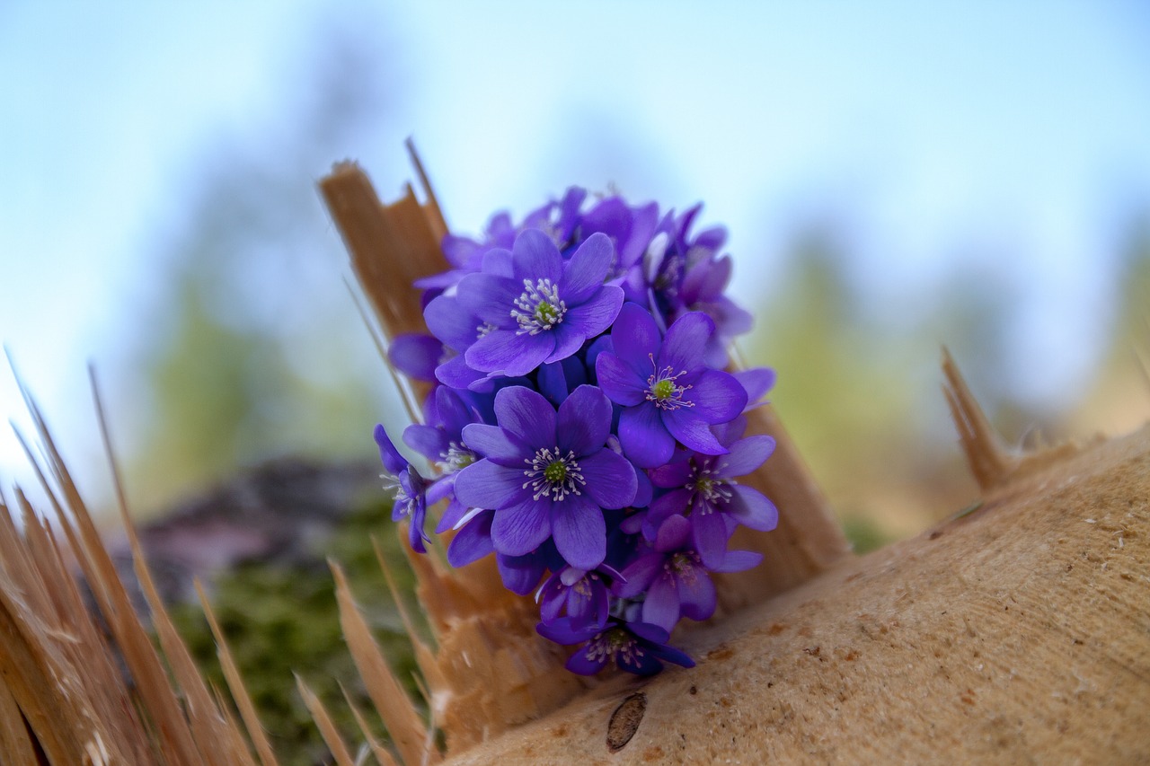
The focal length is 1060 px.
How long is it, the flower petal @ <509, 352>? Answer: Measured end to end, the flower petal @ <509, 352> is approximately 0.014 metres.
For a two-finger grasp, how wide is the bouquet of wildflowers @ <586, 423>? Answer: The real-world width of the bouquet of wildflowers @ <586, 423> is close to 0.061 metres.
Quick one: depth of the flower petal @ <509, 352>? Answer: The camera is separated from the flower petal @ <509, 352> by 0.164 metres.
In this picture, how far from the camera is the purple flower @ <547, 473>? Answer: Seen from the camera, the purple flower @ <547, 473> lies at a depth of 0.156 metres.
